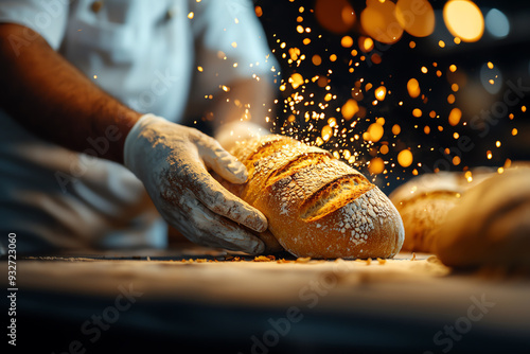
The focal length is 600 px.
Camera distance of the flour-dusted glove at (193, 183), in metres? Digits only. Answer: 0.631
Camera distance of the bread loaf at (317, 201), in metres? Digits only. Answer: 0.638
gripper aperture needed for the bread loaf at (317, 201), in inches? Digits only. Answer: 4.3
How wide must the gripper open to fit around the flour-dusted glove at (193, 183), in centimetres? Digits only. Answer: 9.9
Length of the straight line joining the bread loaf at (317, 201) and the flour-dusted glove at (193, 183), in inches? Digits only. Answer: 5.2
